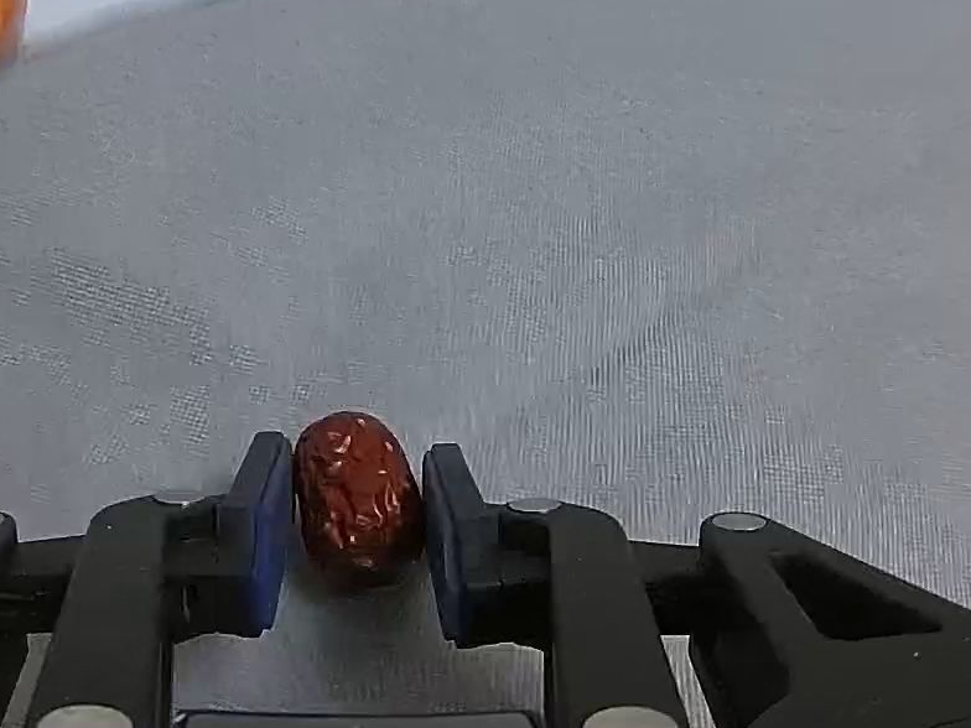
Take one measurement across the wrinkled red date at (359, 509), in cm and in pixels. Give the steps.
True size ≈ 2.6 cm
Edges: (349, 411), (367, 587)
Size in the image = √((367 - 349)² + (587 - 411)²) = 177 px
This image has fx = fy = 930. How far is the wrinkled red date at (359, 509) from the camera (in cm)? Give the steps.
Depth = focal length · true size / size in the image = 930 · 2.6 / 177 = 13.7 cm
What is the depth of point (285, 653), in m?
0.14
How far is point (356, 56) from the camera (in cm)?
29.3
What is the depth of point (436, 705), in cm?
13.3
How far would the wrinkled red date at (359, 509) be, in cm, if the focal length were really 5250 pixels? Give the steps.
Depth = focal length · true size / size in the image = 5250 · 2.6 / 177 = 77.1 cm
